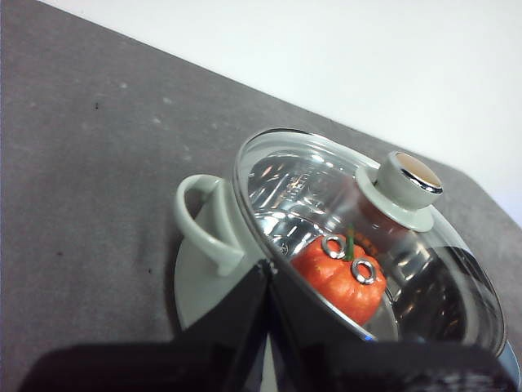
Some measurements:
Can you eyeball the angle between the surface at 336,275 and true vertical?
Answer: 69°
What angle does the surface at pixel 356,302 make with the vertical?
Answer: 44°
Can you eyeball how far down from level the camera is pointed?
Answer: 32°
